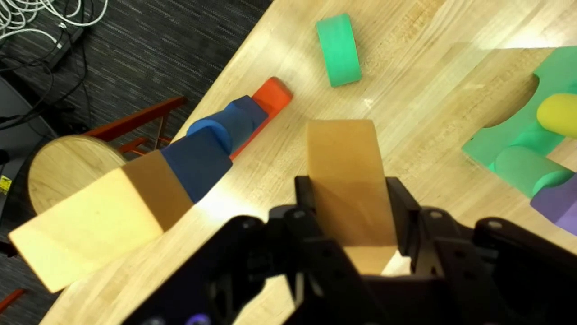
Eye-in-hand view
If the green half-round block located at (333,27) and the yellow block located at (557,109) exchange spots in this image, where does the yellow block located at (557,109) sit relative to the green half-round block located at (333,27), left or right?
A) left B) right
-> A) left
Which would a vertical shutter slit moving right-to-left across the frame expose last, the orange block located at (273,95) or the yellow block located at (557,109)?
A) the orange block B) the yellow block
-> A) the orange block
